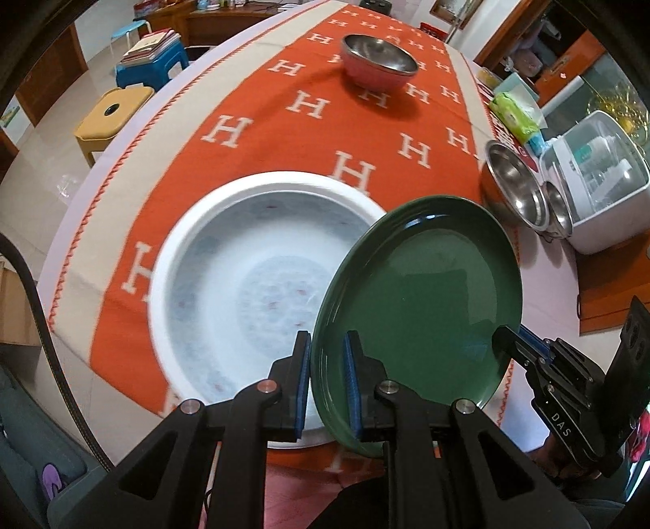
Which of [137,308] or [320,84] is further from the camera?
[320,84]

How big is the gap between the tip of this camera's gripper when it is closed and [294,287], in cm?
7.1

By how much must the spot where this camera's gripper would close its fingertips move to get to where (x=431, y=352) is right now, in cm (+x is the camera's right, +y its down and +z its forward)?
(6.8, 1.3, 1.3)

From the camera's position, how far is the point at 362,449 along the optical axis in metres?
0.122

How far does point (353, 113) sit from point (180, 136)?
0.699ft

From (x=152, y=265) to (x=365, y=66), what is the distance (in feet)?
1.107

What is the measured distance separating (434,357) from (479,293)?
0.190ft

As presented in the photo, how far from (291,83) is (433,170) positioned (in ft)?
0.739

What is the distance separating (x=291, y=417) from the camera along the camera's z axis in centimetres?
6.8

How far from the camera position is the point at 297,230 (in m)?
0.205

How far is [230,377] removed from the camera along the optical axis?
16.6cm

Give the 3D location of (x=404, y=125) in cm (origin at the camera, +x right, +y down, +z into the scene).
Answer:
(11.1, -20.9, 29.0)

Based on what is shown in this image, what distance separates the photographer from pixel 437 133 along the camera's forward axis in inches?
12.03

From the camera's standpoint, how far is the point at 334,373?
0.121m

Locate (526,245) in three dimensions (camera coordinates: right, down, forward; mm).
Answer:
(316, -49, 298)

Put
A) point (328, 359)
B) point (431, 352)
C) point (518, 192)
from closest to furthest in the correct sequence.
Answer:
point (328, 359) → point (431, 352) → point (518, 192)

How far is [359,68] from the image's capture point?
24.6cm

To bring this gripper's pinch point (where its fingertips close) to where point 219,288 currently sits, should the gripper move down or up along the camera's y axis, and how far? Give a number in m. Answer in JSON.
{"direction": "up", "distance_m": 0.026}

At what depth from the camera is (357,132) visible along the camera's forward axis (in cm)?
26.5

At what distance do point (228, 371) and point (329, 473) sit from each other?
126 mm

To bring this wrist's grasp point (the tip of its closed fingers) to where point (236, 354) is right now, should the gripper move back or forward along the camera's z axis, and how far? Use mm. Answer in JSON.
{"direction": "forward", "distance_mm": 41}

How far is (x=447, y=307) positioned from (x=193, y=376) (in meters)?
0.180

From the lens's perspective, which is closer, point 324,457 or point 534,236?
point 324,457

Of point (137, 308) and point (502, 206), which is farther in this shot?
point (502, 206)

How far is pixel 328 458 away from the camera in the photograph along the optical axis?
0.172 metres

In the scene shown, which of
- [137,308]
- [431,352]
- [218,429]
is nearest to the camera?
[218,429]

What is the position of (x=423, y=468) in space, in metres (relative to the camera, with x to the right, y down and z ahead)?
(0.024, 0.046, 0.044)
